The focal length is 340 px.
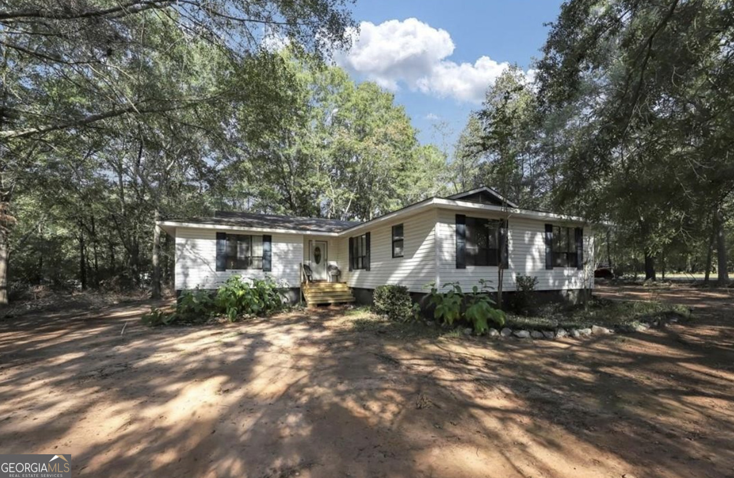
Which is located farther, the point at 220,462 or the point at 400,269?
the point at 400,269

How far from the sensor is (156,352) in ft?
21.2

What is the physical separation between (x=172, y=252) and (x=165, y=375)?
65.0 ft

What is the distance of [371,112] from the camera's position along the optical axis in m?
25.0

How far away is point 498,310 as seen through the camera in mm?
7953

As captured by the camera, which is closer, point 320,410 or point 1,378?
point 320,410

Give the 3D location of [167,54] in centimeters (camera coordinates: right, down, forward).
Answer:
(-430, -399, 734)

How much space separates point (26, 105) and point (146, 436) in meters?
10.8

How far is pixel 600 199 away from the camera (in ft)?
22.7

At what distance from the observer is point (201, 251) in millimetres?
11711

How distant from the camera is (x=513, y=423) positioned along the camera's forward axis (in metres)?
3.49

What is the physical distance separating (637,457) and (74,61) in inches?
398

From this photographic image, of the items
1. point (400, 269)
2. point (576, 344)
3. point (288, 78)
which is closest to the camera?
point (576, 344)

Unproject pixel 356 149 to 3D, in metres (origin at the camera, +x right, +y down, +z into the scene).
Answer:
(-0.66, -5.89, 22.30)

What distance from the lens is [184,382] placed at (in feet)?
15.7

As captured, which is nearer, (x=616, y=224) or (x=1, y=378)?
(x=1, y=378)

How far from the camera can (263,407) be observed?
391 cm

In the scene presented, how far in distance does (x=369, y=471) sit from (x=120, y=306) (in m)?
15.6

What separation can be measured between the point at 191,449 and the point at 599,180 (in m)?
8.27

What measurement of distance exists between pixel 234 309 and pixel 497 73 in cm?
1993

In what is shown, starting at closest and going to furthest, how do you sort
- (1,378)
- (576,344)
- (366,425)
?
1. (366,425)
2. (1,378)
3. (576,344)

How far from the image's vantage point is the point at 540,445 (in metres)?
3.06

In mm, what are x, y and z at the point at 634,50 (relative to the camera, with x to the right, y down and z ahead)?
(4999, -3529, 6363)
